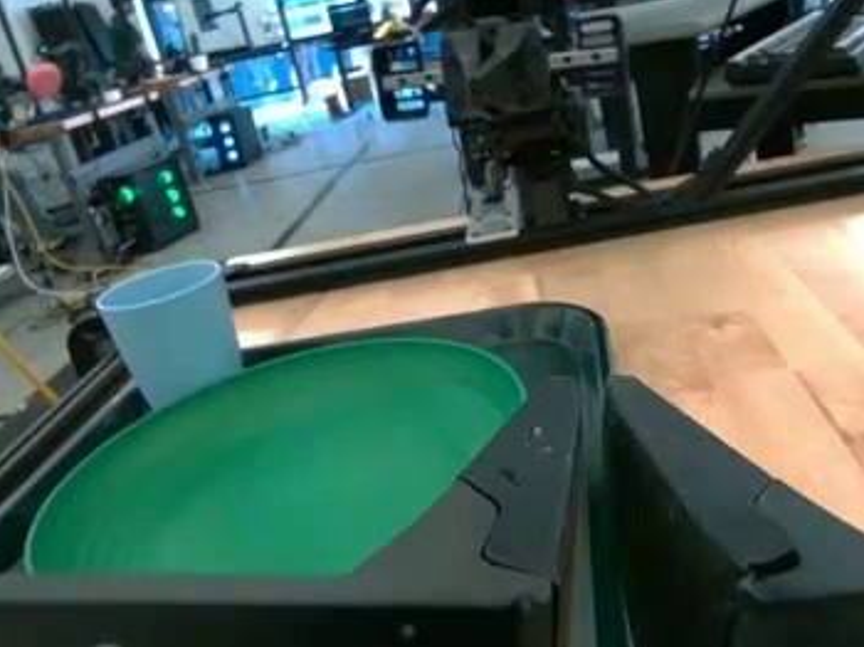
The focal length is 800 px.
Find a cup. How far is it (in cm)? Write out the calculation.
Position in the image: (161, 307)
Opposite edges: (118, 355), (228, 304)
Size in the image = √((228 − 118)² + (355 − 304)²) = 121 px
Actual size ≈ 7.3 cm
Distance = focal length × actual size / size in the image = 800 × 7.3 / 121 = 48.3 cm
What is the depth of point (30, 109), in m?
4.27
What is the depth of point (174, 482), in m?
0.46
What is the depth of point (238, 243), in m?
3.85
